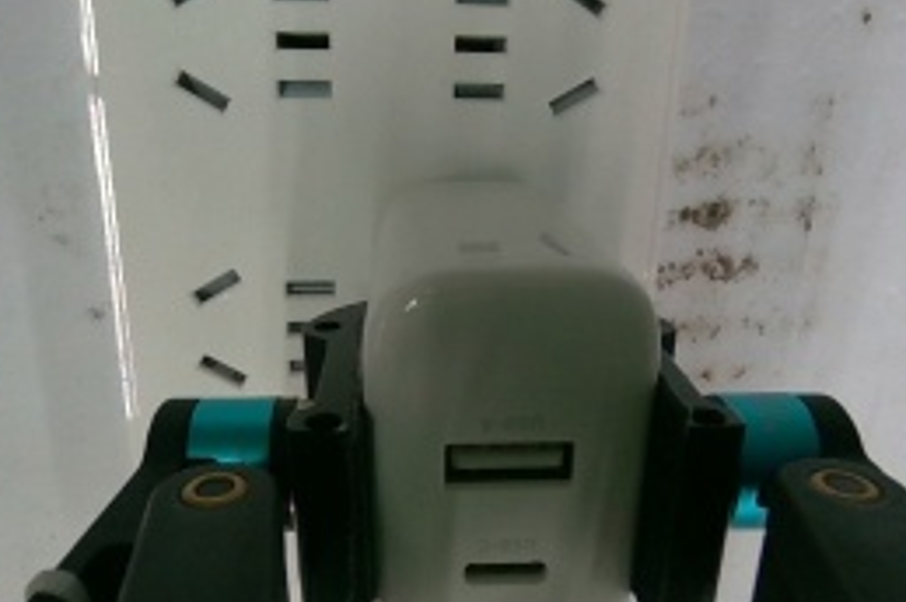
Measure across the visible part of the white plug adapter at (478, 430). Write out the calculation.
True span ≈ 3.0 cm
Endpoints: (376, 430), (645, 430)
Span in pixels = 645 − 376 = 269 px
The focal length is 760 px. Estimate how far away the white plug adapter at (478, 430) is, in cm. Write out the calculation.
Depth = focal length × true span / span in pixels = 760 × 3.0 / 269 = 8.5 cm
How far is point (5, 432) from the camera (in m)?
0.152
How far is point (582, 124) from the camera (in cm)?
11.5
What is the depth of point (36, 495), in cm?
15.7
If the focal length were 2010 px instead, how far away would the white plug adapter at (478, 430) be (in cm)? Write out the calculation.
Depth = focal length × true span / span in pixels = 2010 × 3.0 / 269 = 22.4 cm
